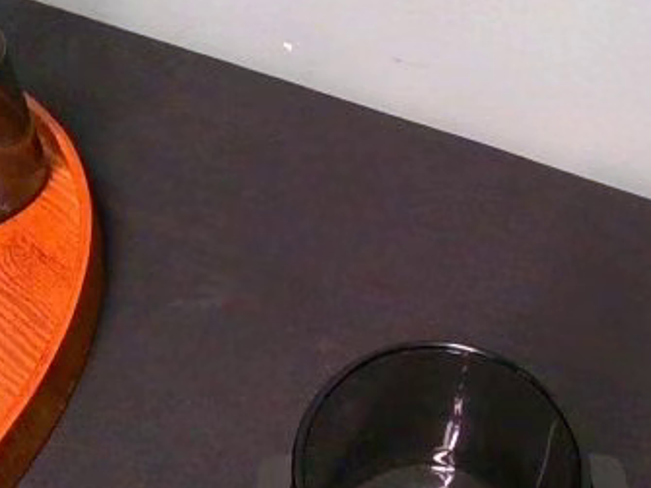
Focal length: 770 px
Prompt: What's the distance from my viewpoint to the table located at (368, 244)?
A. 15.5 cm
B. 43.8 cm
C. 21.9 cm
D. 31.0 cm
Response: D

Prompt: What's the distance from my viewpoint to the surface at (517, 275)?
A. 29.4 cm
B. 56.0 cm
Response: A

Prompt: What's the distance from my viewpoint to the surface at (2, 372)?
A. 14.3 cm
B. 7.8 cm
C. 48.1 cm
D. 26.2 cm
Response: D

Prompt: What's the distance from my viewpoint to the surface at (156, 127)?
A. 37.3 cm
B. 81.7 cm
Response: A

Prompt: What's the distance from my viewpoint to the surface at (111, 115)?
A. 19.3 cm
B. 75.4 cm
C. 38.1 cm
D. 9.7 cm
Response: C

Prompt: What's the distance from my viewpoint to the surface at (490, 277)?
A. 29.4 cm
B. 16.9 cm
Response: A

